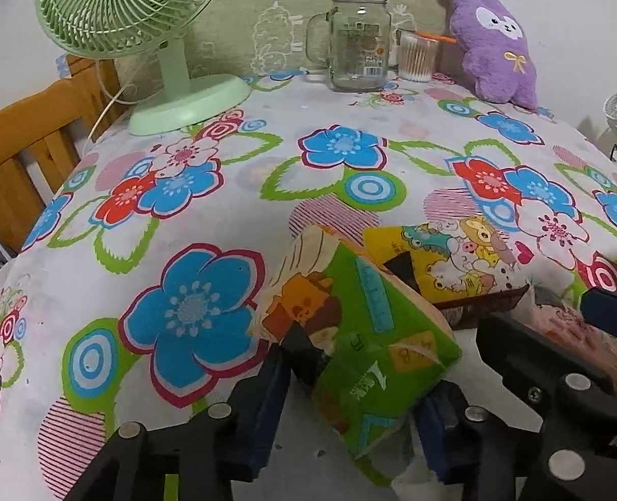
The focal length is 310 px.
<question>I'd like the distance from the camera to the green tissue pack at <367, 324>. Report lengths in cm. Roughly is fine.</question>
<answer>Approx. 9 cm.</answer>
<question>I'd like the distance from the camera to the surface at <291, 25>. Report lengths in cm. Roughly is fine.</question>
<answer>Approx. 39 cm.</answer>
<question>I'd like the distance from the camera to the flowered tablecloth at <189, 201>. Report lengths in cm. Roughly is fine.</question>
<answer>Approx. 21 cm.</answer>
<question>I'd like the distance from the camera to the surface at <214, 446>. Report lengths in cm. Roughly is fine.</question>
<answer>Approx. 6 cm.</answer>
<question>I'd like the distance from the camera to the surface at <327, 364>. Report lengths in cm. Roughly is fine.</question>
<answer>Approx. 9 cm.</answer>
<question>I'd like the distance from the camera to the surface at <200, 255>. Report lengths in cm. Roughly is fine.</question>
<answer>Approx. 17 cm.</answer>
